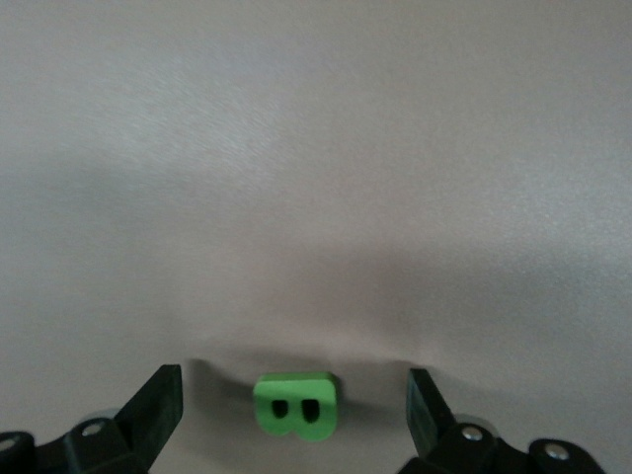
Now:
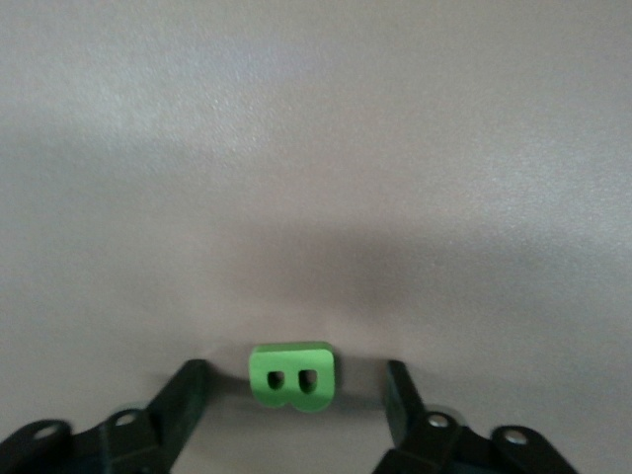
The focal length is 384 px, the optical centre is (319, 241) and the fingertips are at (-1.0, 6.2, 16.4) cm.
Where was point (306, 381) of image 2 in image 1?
[309, 410]
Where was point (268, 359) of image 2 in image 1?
[272, 388]
